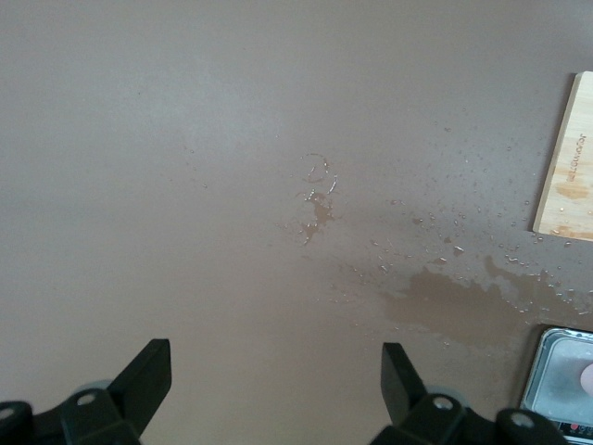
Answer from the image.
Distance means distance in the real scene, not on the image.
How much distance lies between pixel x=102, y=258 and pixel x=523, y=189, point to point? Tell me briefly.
Roughly 683 mm.
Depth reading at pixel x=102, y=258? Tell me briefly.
Depth: 589 mm.
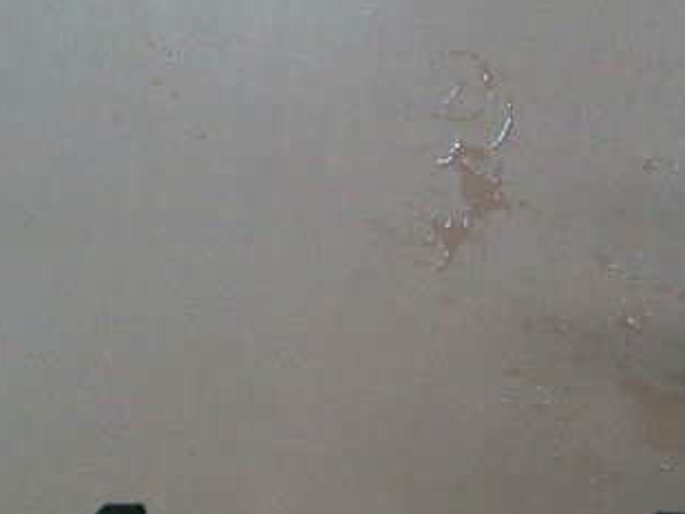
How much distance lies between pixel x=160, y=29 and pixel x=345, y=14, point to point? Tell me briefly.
Roughly 121 mm.
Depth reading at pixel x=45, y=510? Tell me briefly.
Depth: 653 mm.
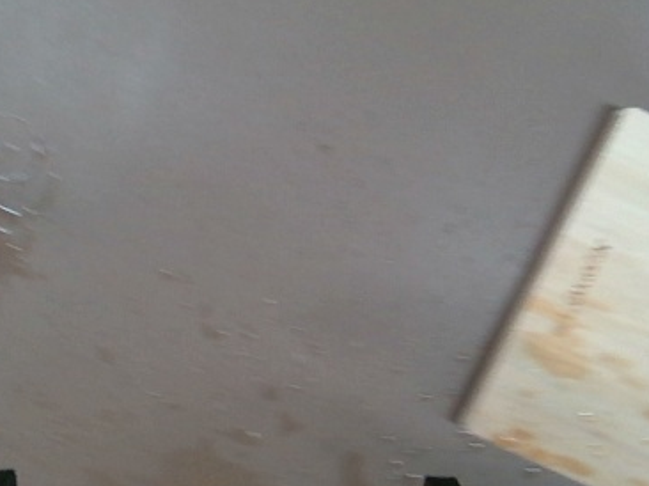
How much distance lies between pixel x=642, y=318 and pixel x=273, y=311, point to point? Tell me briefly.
Roughly 247 mm.
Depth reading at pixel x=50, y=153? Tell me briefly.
Depth: 444 mm.
